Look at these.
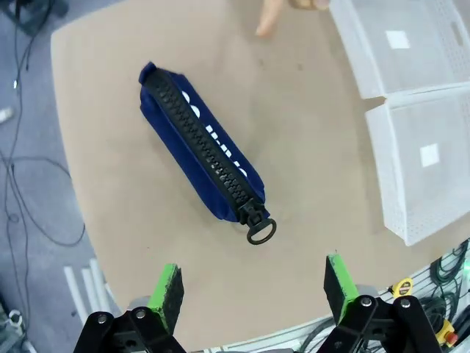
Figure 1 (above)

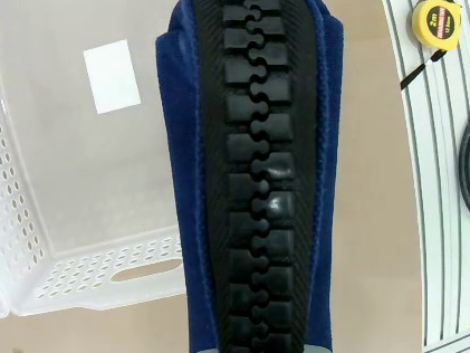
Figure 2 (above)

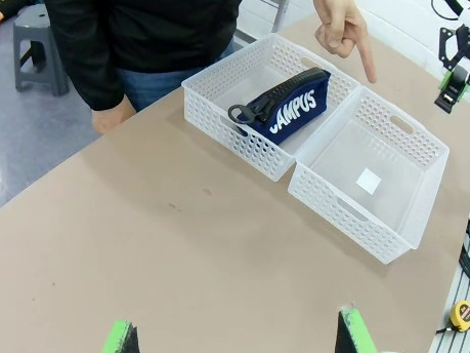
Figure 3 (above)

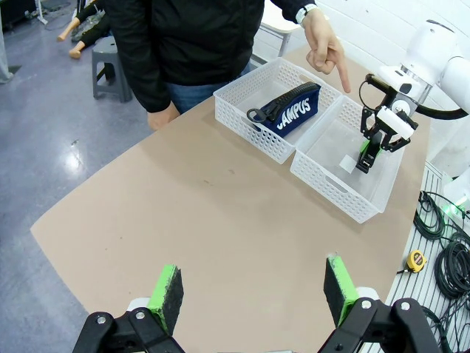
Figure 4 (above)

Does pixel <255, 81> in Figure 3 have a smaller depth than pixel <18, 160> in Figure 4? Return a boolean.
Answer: true
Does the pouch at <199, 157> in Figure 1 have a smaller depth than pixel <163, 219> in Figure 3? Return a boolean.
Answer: true
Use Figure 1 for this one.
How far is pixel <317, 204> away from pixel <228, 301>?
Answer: about 20.2cm
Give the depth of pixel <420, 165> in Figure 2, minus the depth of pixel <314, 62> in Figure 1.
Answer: 11.5cm
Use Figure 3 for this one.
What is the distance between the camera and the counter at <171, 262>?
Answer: about 45.3cm
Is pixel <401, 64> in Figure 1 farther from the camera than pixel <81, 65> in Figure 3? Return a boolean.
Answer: false
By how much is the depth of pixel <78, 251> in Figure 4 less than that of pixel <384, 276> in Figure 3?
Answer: 12.3cm
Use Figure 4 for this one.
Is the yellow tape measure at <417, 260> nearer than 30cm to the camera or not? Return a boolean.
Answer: false
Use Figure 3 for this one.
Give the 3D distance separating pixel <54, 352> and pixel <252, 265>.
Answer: about 27.0cm
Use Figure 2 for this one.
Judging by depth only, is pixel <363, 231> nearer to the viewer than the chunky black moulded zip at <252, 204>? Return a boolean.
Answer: false
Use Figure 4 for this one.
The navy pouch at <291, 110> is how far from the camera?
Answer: about 61.2cm
